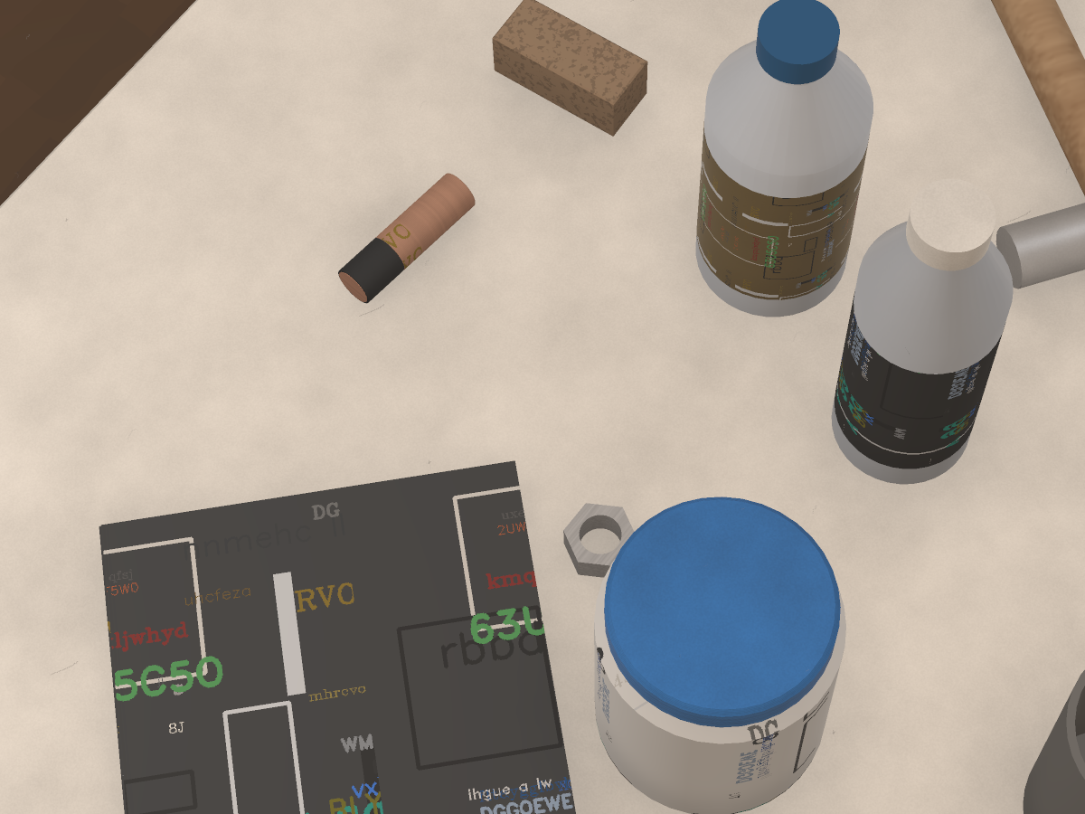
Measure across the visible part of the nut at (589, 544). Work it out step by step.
Actual size ≈ 3.0 cm
Opposite edges: (575, 567), (614, 506)
Apparent size = √((614 - 575)² + (567 - 506)²) = 72 px
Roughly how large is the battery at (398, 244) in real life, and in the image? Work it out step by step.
Actual size ≈ 6.7 cm
Opposite edges: (349, 290), (465, 185)
Apparent size = √((465 - 349)² + (290 - 185)²) = 156 px
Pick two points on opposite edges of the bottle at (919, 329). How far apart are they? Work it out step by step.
Actual size ≈ 5.6 cm
Opposite edges: (851, 309), (995, 352)
Apparent size = √((995 - 851)² + (352 - 309)²) = 150 px
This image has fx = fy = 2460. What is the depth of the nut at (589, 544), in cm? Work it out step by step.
Depth = focal length × actual size / apparent size = 2460 × 3.0 / 72 = 102.5 cm
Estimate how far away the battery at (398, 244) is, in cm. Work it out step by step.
Depth = focal length × actual size / apparent size = 2460 × 6.7 / 156 = 105.7 cm
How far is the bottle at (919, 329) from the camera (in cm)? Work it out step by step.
Depth = focal length × actual size / apparent size = 2460 × 5.6 / 150 = 91.8 cm
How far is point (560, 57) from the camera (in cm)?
106.1
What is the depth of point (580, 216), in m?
1.06
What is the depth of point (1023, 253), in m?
1.01
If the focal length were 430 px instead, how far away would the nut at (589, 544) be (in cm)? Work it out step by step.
Depth = focal length × actual size / apparent size = 430 × 3.0 / 72 = 17.9 cm
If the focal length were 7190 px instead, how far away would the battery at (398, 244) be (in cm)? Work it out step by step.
Depth = focal length × actual size / apparent size = 7190 × 6.7 / 156 = 308.8 cm
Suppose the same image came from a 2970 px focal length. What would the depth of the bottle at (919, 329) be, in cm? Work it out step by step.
Depth = focal length × actual size / apparent size = 2970 × 5.6 / 150 = 110.9 cm
